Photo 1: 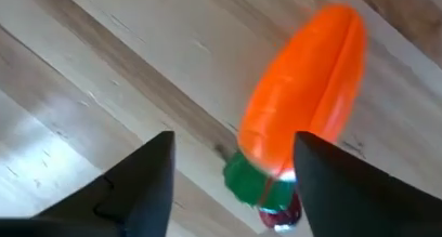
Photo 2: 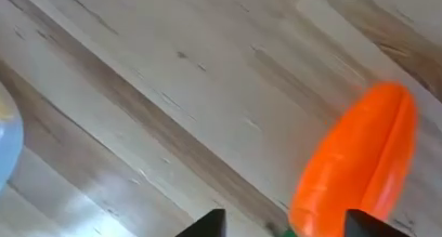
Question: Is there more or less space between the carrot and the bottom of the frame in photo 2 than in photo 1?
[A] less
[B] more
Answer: [A] less

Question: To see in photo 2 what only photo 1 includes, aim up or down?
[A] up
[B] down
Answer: [B] down

